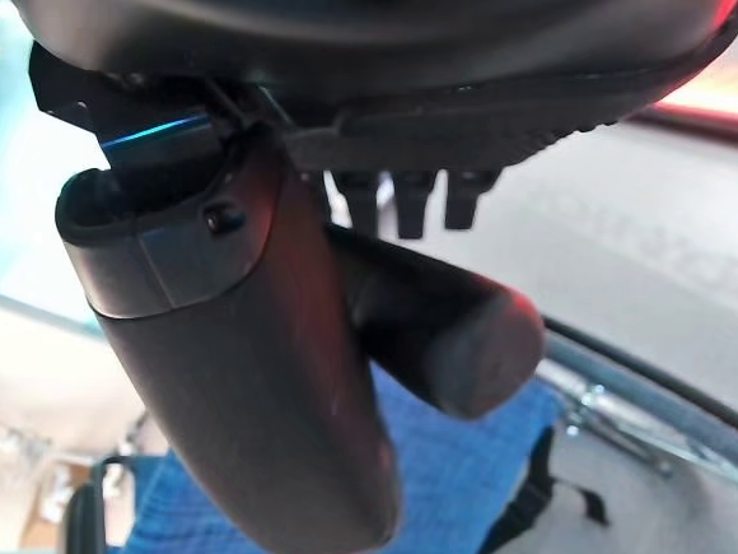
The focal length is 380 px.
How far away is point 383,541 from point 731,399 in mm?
681

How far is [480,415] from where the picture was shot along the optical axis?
7.4cm

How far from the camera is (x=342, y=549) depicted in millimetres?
68

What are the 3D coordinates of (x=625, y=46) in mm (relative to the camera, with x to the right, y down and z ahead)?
(34, -30, 51)

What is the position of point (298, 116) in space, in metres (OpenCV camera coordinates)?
(-0.012, -0.026, 0.062)

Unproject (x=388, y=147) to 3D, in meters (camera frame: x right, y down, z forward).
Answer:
(0.004, -0.025, 0.073)

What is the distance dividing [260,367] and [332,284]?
1.7 cm

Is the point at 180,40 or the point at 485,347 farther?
the point at 485,347

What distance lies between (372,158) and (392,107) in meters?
0.021

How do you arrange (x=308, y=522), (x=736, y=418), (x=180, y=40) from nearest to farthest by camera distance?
1. (x=180, y=40)
2. (x=308, y=522)
3. (x=736, y=418)

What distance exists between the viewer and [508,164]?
0.259 feet

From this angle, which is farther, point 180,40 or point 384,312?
point 384,312

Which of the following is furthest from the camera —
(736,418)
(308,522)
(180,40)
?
(736,418)

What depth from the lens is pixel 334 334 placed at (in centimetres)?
6.1

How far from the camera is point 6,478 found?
1.233m

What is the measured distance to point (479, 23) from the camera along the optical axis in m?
0.045

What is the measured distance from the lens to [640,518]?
0.533 metres

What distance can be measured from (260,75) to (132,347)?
0.040 metres

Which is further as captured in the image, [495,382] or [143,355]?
[495,382]

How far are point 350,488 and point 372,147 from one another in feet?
0.203

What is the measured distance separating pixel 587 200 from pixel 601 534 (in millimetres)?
627

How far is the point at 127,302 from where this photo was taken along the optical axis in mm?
49

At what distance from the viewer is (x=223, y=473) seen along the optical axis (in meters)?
0.060
